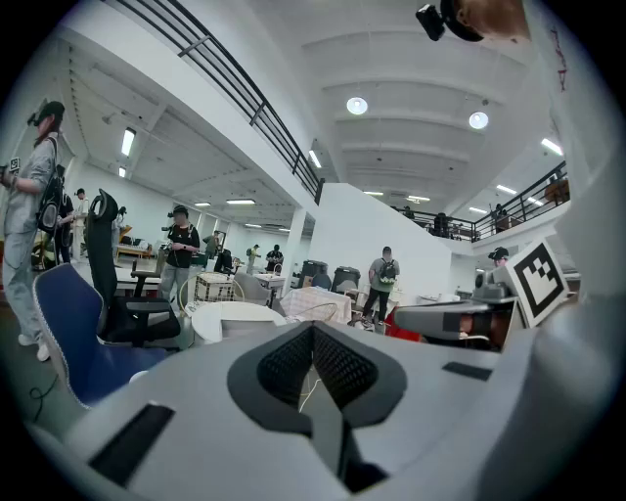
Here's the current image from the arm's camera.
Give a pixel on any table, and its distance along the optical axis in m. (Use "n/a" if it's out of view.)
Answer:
(x=226, y=315), 0.56 metres
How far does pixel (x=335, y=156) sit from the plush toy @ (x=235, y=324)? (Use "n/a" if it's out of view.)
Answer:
n/a
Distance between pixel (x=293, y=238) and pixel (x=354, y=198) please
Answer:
2.25 metres
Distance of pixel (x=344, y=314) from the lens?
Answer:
1.75 metres
